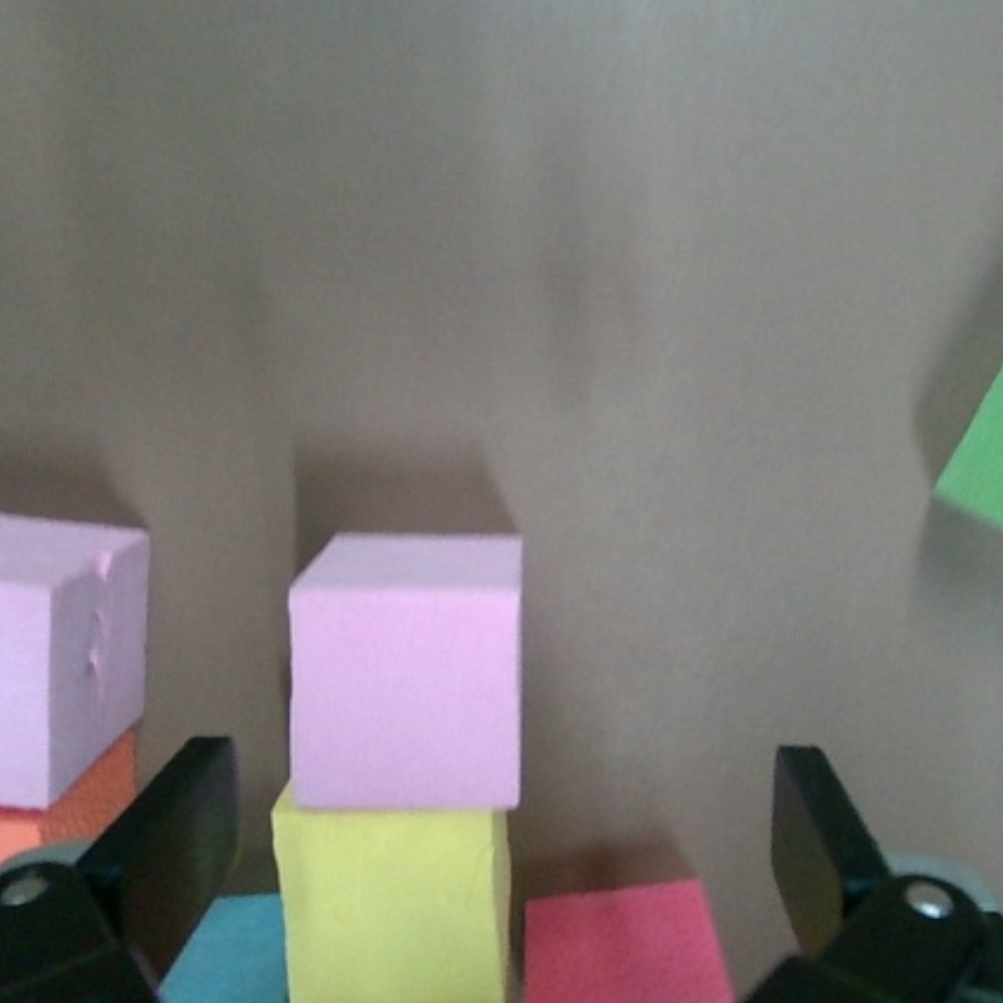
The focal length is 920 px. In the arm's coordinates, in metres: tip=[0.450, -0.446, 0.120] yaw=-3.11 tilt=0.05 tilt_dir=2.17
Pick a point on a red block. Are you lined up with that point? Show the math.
Red block: at (618, 945)
Spot straight below the gripper: (517, 656)
Offset right in the picture ≈ 0.028 m
Offset up in the picture ≈ -0.109 m
Picture right, in the arm's axes = (cos(yaw), sin(yaw)) = (cos(-3.11), sin(-3.11)) = (-1.000, -0.032)
Picture up, in the arm's axes = (-sin(yaw), cos(yaw)) = (0.032, -1.000)
Move = offset right × picture right + offset up × picture up = 0.028 × (-1.000, -0.032) + (-0.109) × (0.032, -1.000) = (-0.031, 0.108) m
Goal = tip + move = (0.450, -0.446) + (-0.031, 0.108) = (0.419, -0.338) m
Distance to move = √((-0.031)² + 0.108²) = 0.112 m
Lined up (within 0.02 m)? 0.112 ≥ 0.02, so no
